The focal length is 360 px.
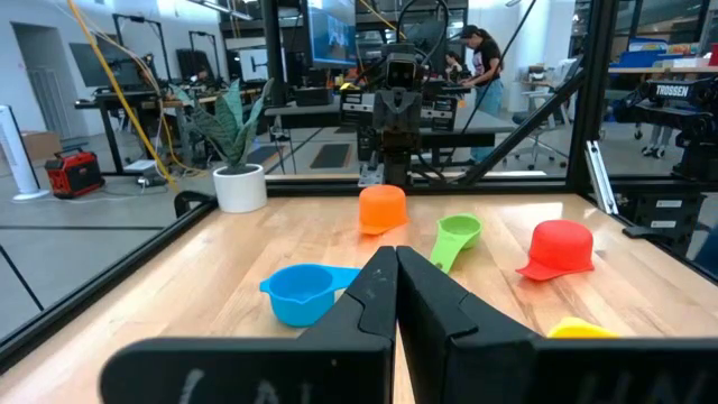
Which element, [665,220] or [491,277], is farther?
[665,220]

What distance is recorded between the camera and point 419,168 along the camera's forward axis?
824mm

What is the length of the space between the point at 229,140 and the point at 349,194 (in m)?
0.26

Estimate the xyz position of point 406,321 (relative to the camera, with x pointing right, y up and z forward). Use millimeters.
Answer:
(11, -28, 88)

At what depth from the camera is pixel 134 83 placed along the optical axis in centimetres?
401.2

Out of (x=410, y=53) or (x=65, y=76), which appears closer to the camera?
(x=410, y=53)

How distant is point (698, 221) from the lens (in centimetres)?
75.2

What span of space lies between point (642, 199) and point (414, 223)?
48.4 cm

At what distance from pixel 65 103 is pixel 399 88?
246.96 inches

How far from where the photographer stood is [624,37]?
4449 millimetres

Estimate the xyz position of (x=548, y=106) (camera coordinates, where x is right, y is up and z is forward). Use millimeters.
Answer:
(359, 192, 697)

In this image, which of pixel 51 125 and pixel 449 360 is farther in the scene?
pixel 51 125

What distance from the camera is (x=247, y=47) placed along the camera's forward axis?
493.0cm

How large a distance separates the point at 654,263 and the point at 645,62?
4382 millimetres

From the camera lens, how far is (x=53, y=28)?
488.5 cm

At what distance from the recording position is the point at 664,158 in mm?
3623

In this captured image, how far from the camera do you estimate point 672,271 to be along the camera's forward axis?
0.45 meters

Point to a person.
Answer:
(482, 61)
